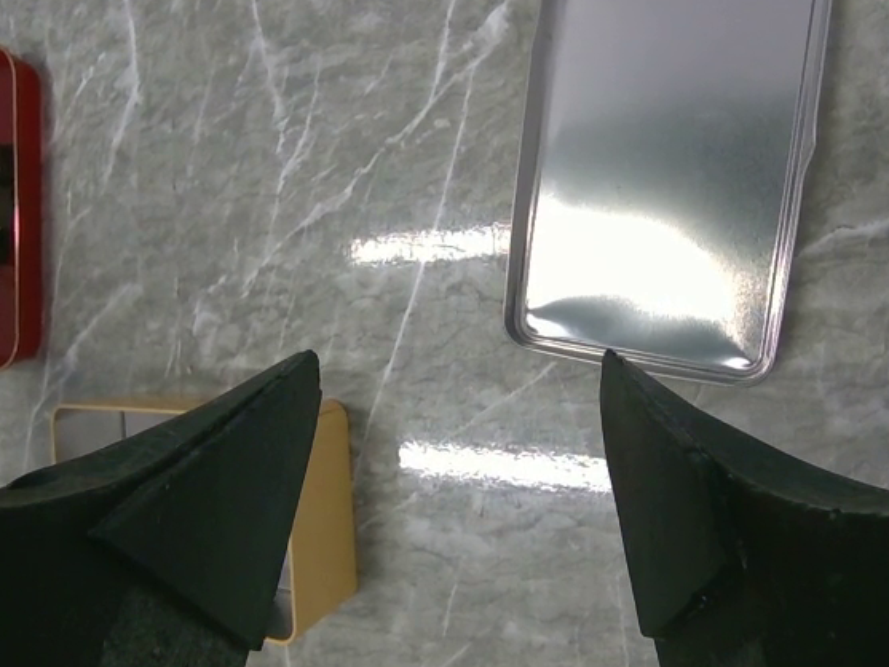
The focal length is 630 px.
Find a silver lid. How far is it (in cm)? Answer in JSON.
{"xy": [674, 150], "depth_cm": 27.3}
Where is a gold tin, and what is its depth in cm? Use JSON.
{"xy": [326, 533], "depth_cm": 32.7}
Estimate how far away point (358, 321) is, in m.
0.35
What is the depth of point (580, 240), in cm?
29.2
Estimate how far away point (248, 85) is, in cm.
37.8
